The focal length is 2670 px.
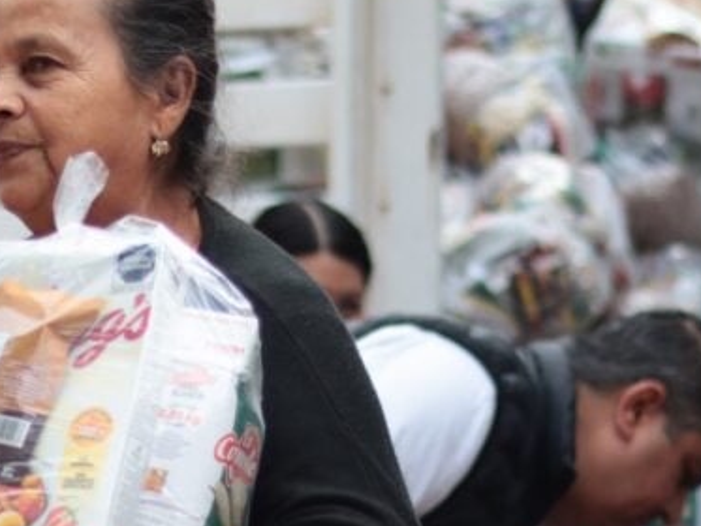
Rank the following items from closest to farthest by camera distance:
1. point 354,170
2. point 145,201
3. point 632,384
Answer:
1. point 145,201
2. point 632,384
3. point 354,170

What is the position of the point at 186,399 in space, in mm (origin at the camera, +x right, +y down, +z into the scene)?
(-130, 108, 2114)

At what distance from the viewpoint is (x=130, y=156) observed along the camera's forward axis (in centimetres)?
237

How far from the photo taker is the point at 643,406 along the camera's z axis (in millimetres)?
3667

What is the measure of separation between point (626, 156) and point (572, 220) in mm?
468

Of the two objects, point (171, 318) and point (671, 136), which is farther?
point (671, 136)

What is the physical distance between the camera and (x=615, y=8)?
672 cm

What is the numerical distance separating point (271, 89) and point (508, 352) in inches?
70.1

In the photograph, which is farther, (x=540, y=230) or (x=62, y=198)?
(x=540, y=230)

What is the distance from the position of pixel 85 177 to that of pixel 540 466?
57.1 inches

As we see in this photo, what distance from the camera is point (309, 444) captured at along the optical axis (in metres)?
2.29

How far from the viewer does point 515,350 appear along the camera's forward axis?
12.1ft

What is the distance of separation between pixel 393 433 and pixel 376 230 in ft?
6.31

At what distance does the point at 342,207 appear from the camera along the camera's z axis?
5254mm

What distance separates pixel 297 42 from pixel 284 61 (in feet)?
0.16

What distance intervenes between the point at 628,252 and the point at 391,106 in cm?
111

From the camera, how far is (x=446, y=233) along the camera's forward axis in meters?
6.19

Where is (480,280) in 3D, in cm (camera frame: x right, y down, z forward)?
(29, 4, 602)

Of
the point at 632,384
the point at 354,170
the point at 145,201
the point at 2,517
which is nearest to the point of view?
the point at 2,517

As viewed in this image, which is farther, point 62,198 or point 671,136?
point 671,136

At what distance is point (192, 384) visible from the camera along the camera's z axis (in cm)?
213

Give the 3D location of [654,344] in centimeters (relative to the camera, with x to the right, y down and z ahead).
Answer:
(42, 11, 372)

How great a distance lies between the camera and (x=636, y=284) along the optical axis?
6.36 meters
